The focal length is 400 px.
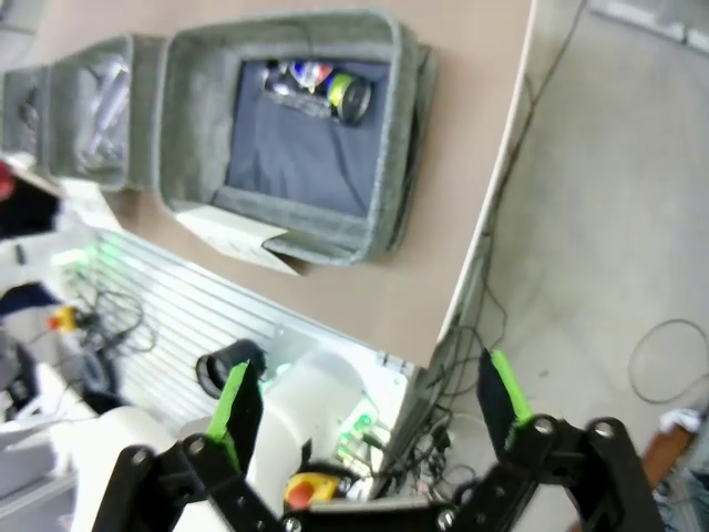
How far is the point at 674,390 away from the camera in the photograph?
1009 millimetres

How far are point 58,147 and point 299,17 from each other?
550 millimetres

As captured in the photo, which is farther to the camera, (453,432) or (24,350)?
(24,350)

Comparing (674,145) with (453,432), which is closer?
(674,145)

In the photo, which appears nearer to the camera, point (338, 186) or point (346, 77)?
point (346, 77)

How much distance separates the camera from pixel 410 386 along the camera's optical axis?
0.600 meters

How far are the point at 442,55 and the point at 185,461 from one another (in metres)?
0.398

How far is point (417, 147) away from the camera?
0.375 m

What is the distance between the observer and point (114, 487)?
0.244 feet

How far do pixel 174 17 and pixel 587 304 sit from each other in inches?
49.91

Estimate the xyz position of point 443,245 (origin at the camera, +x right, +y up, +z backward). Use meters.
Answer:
(0.088, 0.029, -0.394)

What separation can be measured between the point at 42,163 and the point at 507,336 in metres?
1.337

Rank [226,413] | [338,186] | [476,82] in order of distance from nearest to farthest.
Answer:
[226,413], [476,82], [338,186]

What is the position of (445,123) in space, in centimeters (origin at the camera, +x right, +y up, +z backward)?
(8.8, 14.8, -37.0)

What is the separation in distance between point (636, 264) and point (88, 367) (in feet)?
5.312

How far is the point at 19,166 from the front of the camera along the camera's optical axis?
24.65 inches

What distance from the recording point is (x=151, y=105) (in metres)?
0.458

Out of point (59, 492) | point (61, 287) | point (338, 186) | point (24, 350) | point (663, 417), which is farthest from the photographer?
point (24, 350)

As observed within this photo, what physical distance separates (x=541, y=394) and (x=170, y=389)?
43.96 inches

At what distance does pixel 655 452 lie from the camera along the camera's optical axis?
3.462 ft

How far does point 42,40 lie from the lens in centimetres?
69.1

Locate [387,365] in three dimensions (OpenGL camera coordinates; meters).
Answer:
(0.047, -0.133, -0.586)

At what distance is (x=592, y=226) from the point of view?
3.482 feet
